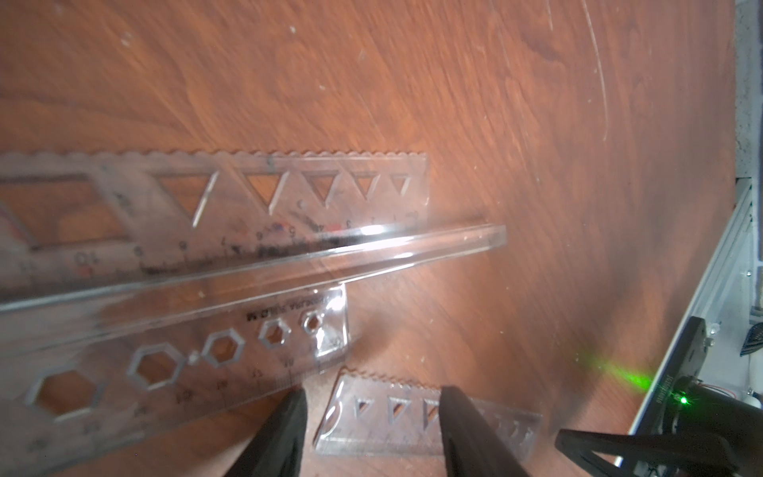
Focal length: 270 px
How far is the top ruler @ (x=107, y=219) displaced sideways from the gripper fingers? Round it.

Left by 7cm

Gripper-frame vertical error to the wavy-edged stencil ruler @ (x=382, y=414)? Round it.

Down by 3cm

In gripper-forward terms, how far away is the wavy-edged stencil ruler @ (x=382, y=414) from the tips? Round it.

1cm

